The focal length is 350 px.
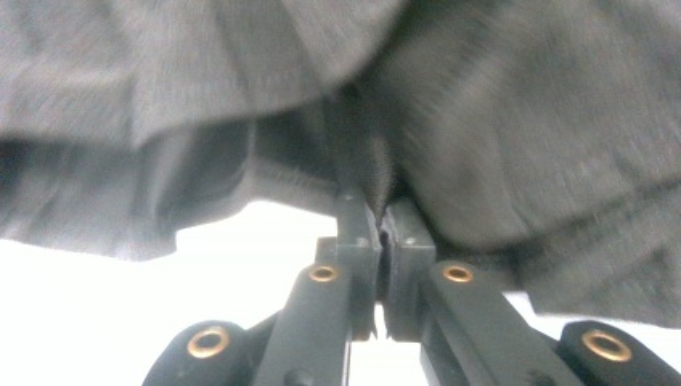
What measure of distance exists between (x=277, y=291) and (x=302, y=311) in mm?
93

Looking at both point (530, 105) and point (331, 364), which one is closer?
point (331, 364)

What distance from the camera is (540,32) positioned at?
93 mm

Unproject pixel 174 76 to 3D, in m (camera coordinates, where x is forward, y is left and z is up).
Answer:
(0.115, 0.055, 0.039)

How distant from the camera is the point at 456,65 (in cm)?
9.8

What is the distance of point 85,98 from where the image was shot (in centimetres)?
11.6

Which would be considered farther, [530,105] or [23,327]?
[23,327]

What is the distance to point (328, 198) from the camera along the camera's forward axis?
0.124 m

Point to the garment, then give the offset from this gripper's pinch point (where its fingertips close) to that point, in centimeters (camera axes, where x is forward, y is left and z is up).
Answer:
[521,145], offset (-1.1, -4.4, 2.0)

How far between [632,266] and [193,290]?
0.155 m

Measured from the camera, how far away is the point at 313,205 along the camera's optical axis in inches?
4.88

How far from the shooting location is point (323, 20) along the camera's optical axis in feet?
0.319

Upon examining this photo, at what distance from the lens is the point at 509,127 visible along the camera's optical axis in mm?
101

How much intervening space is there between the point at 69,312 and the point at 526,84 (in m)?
0.190

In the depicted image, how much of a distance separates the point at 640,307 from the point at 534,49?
82mm

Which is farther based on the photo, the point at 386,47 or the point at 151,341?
the point at 151,341

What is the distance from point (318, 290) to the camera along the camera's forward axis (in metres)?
0.068

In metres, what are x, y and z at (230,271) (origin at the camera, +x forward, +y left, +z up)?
(0.154, 0.048, -0.034)
